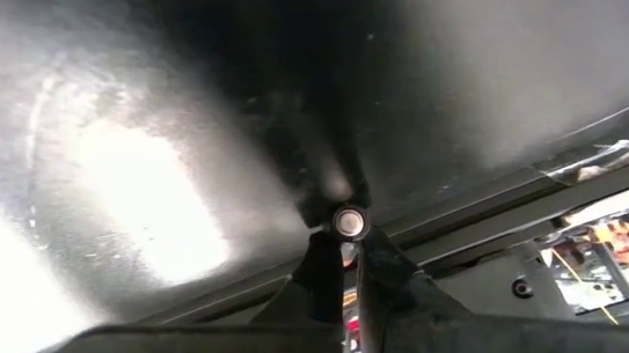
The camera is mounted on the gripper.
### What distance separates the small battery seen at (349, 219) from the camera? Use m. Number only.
0.109

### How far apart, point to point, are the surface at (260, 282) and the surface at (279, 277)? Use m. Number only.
0.009

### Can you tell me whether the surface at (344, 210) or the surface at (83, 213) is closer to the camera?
surface at (83, 213)

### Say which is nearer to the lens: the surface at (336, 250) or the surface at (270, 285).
surface at (336, 250)

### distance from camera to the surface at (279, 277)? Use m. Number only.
0.133

